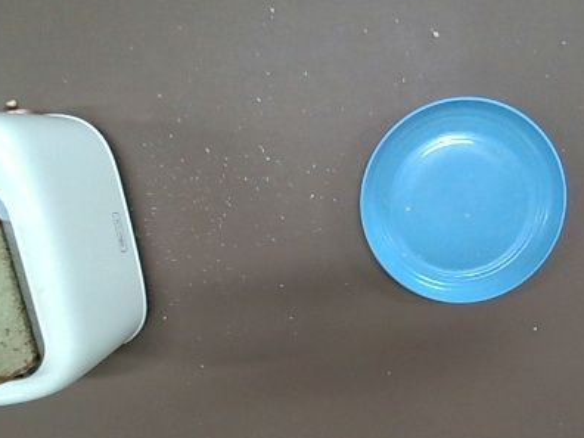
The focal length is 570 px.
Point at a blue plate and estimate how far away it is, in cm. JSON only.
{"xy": [463, 192], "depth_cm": 56.3}
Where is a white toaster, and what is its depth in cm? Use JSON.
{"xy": [40, 171], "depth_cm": 42.1}
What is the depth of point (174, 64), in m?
0.541
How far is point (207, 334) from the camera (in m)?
0.597
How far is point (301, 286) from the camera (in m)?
0.588
